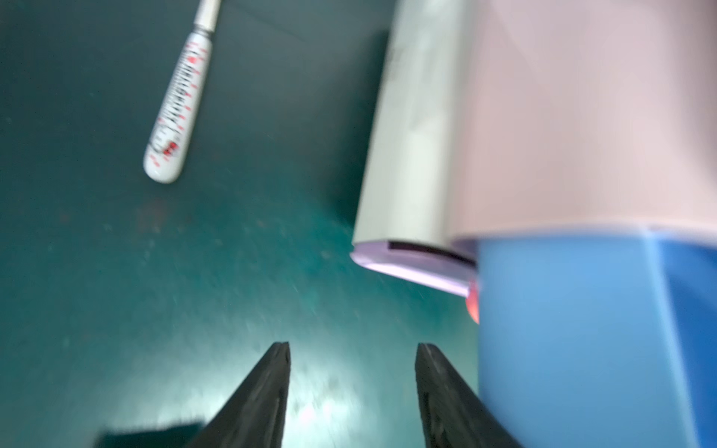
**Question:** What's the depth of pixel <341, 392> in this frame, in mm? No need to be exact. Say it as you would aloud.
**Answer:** one hundred ninety-three millimetres

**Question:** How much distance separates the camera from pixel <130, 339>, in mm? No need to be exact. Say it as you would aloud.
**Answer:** one hundred thirty-nine millimetres

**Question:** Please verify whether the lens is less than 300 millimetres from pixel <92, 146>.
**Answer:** yes

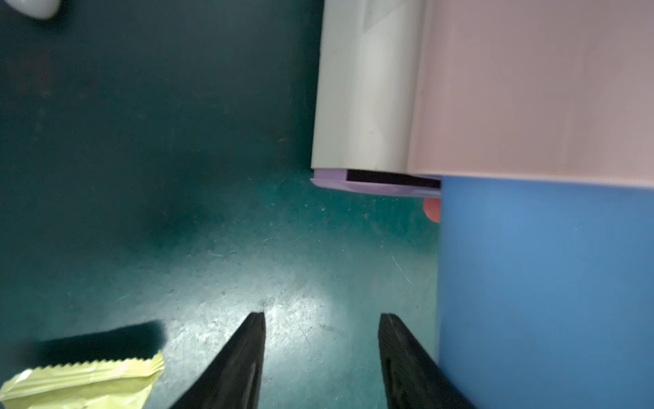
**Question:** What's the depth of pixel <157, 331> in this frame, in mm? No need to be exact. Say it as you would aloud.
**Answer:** one hundred twenty millimetres

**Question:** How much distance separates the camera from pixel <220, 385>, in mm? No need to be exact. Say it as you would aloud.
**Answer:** sixty-two millimetres

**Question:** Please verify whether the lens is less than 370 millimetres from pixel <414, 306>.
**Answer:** yes

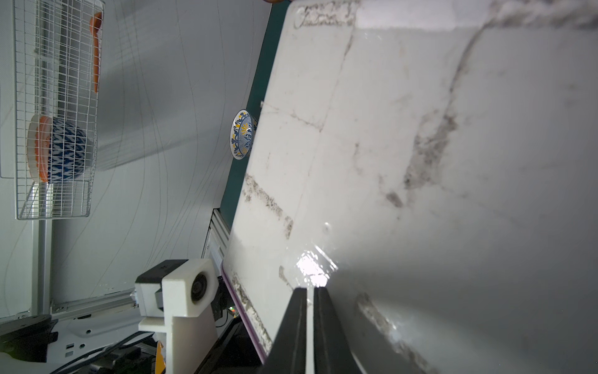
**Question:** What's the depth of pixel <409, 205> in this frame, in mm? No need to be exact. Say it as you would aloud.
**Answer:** seventy-nine millimetres

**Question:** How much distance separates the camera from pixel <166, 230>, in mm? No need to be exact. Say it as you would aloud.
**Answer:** six hundred ninety-three millimetres

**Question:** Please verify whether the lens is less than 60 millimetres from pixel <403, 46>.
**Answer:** no

